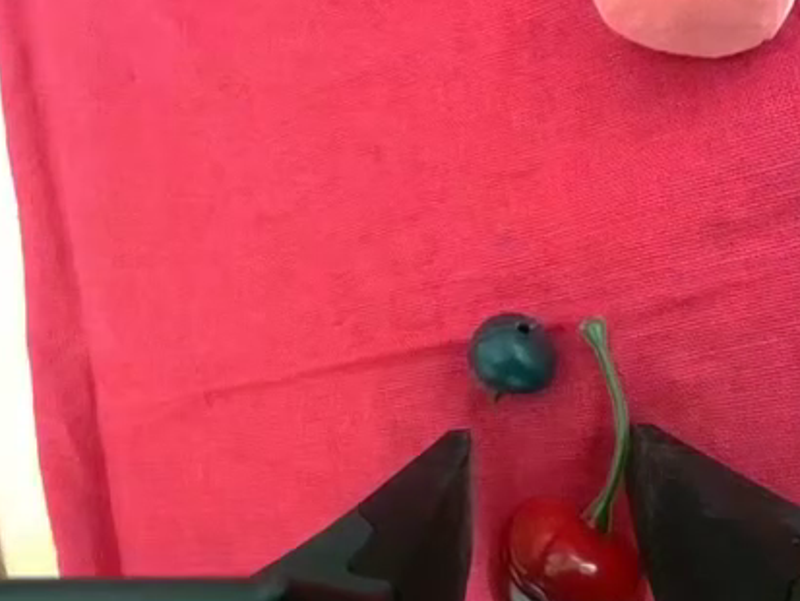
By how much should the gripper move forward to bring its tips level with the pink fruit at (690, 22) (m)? 0.006m
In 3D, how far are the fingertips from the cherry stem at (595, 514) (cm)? 1.3cm
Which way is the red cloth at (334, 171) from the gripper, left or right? left
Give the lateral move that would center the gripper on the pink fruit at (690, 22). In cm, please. right: 2.0cm
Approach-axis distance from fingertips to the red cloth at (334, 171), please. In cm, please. 3.1cm
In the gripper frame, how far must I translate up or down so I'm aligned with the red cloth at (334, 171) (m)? up: 0.045m
